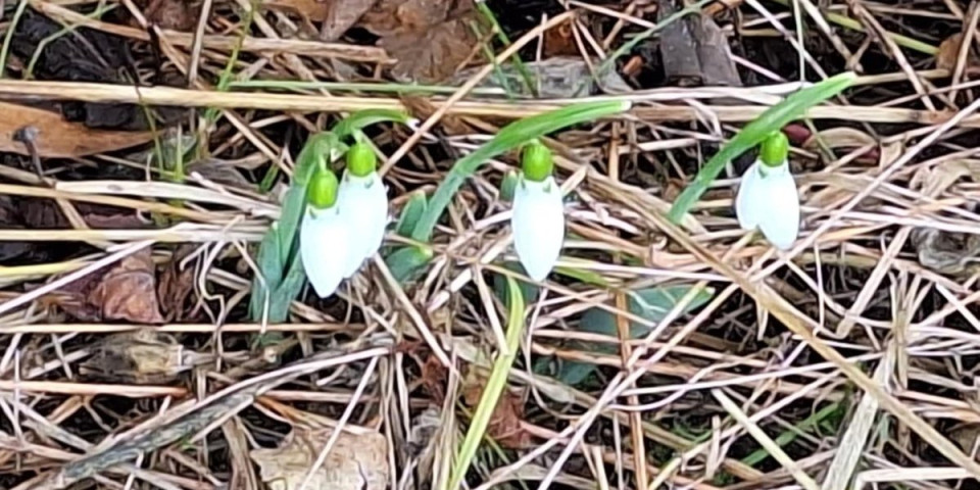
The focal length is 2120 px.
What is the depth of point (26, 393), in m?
0.414
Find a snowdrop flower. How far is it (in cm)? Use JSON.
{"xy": [537, 213], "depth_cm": 38.6}
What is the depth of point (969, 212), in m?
0.435
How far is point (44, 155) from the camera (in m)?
0.440
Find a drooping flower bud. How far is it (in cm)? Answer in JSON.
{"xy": [770, 195], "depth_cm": 39.3}
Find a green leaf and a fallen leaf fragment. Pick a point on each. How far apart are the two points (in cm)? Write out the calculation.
Green leaf: at (292, 215), depth ~ 39.7 cm
Fallen leaf fragment: at (139, 358), depth ~ 41.5 cm
Offset in the image plane ~ 4.2 cm
Depth offset = 41.5 - 39.7 = 1.8 cm
Total distance = sqrt(offset in the image plane**2 + depth offset**2) = sqrt(4.2**2 + 1.8**2) = 4.6 cm
